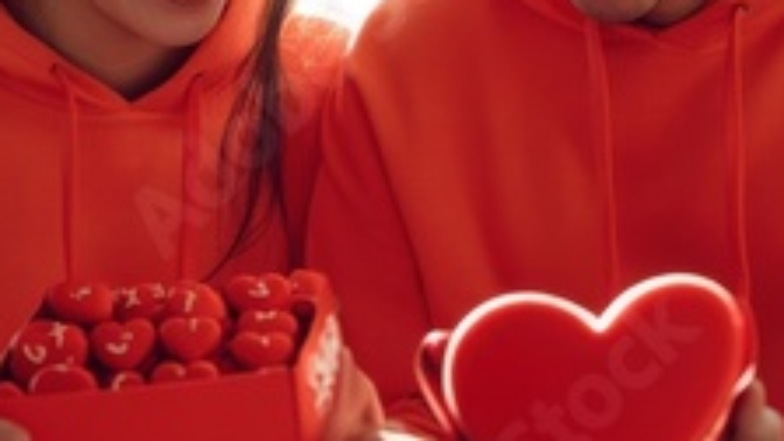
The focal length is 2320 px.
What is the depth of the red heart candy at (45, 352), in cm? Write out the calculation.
Edges: (5, 351), (88, 351)
Physical size ≈ 4.9 cm
Size in pixels = 88 - 5 = 83 px
Depth = focal length · physical size / size in pixels = 2320 · 4.9 / 83 = 137.0 cm
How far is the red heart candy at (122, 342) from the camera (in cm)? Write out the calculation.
Edges: (89, 342), (156, 342)
Physical size ≈ 4.0 cm
Size in pixels = 156 - 89 = 67 px
Depth = focal length · physical size / size in pixels = 2320 · 4.0 / 67 = 138.5 cm
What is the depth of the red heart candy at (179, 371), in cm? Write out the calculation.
Edges: (150, 374), (219, 368)
Physical size ≈ 4.1 cm
Size in pixels = √((219 - 150)² + (374 - 368)²) = 69 px
Depth = focal length · physical size / size in pixels = 2320 · 4.1 / 69 = 137.9 cm
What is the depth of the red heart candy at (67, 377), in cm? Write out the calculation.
Edges: (28, 384), (96, 379)
Physical size ≈ 4.1 cm
Size in pixels = √((96 - 28)² + (384 - 379)²) = 68 px
Depth = focal length · physical size / size in pixels = 2320 · 4.1 / 68 = 139.9 cm
